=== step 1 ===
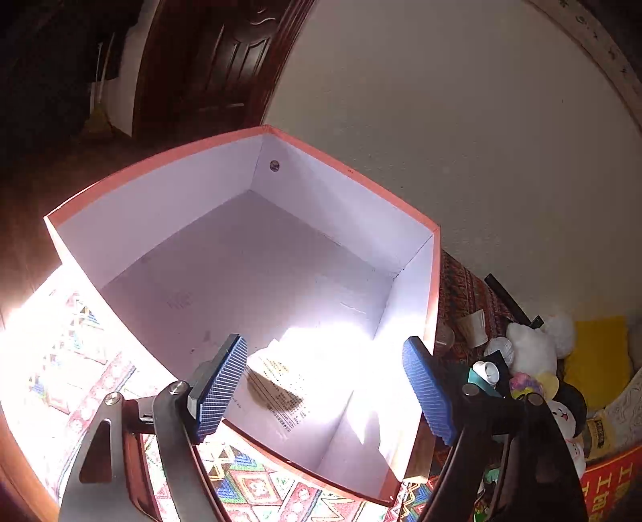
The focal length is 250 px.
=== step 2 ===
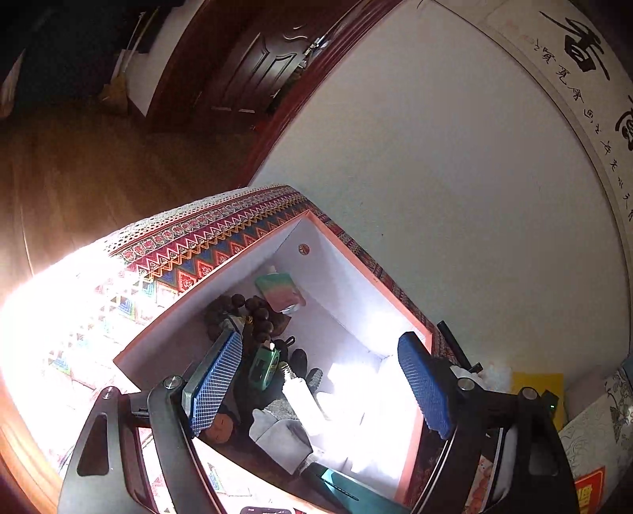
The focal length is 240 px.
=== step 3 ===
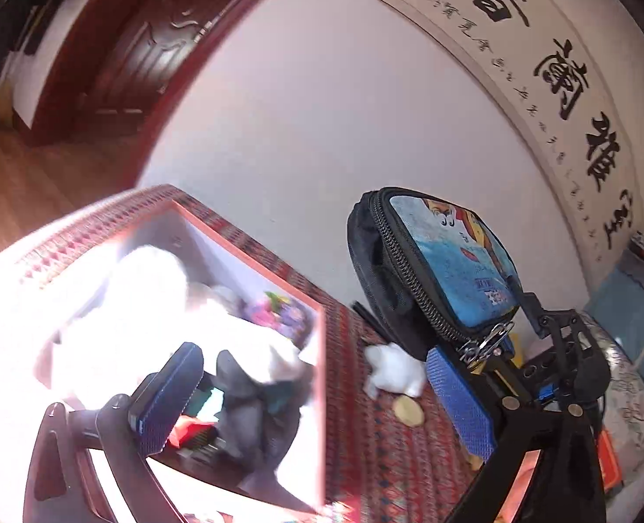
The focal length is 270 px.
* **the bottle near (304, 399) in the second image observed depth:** 26.1 cm
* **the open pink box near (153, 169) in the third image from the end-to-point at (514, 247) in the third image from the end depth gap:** 28.7 cm
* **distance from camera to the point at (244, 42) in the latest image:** 46.8 cm
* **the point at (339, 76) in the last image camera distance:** 50.8 cm
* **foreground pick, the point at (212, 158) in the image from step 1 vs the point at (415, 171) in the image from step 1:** the point at (212, 158) in the image from step 1
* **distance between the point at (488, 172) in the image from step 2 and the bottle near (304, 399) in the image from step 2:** 66.9 cm
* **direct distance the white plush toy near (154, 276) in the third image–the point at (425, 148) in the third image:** 61.0 cm
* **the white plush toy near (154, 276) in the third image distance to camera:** 31.5 cm
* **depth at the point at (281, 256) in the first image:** 31.6 cm
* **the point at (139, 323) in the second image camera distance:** 23.8 cm
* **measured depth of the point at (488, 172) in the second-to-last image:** 49.6 cm
